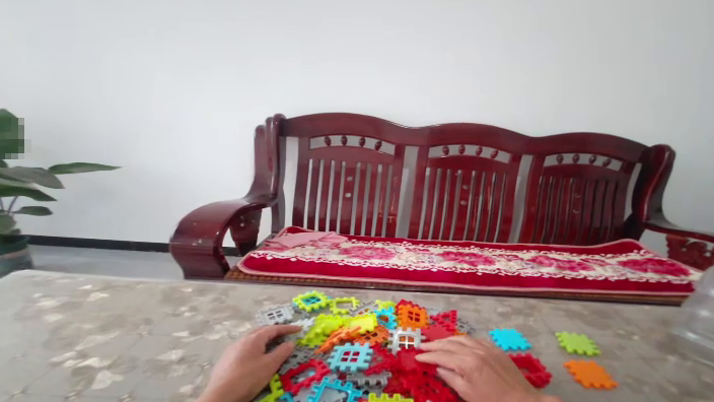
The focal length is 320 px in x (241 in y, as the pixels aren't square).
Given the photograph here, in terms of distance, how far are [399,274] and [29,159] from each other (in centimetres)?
172.9

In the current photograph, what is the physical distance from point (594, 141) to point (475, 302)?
1.227 m

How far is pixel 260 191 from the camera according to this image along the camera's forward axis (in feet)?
4.467

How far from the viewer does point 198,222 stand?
89.8cm

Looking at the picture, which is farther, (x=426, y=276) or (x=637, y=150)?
(x=637, y=150)

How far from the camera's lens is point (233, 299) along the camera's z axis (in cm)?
57.0

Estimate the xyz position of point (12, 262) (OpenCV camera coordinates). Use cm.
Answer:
(-155.5, 38.4, 159.1)

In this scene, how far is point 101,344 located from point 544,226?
1501mm

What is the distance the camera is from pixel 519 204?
1368mm

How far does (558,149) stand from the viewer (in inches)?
52.10

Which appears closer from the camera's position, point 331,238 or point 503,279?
point 503,279

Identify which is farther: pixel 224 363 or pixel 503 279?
pixel 503 279

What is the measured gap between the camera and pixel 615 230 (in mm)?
1353

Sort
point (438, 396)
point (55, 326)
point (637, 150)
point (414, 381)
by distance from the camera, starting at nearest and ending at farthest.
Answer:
1. point (438, 396)
2. point (414, 381)
3. point (55, 326)
4. point (637, 150)

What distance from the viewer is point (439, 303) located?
56.0 cm

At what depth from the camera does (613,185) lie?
133.3 cm

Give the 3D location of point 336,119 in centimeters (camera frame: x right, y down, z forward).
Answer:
(-7.7, -42.3, 136.0)

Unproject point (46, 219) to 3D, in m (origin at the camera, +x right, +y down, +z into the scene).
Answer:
(-1.302, 0.119, 1.496)

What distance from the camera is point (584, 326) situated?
49.6 cm

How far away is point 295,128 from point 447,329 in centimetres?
116.4

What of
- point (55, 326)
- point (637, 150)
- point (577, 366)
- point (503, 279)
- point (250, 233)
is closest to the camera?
point (577, 366)

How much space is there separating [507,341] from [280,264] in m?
0.691

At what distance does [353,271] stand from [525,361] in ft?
1.894
